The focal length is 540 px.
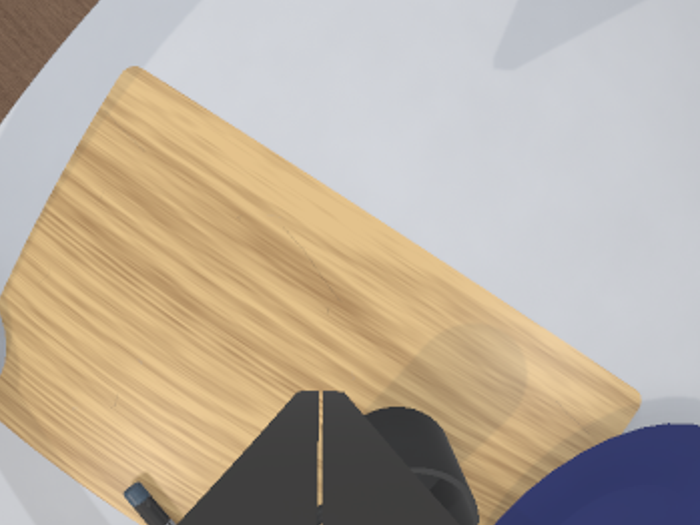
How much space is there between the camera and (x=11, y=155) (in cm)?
29.6

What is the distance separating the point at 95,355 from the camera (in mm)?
310

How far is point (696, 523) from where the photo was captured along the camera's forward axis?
32.8cm

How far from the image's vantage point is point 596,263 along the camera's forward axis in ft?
1.016

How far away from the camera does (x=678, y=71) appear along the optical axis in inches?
11.72

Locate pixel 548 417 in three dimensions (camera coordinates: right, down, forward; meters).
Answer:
(0.125, 0.099, 0.319)

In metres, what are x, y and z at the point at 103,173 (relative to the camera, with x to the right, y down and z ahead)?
(-0.147, -0.052, 0.298)

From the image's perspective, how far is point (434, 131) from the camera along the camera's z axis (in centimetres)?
30.0

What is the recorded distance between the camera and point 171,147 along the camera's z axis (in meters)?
0.298

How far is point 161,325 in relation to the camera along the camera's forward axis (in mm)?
309

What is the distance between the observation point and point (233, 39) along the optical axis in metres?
0.292
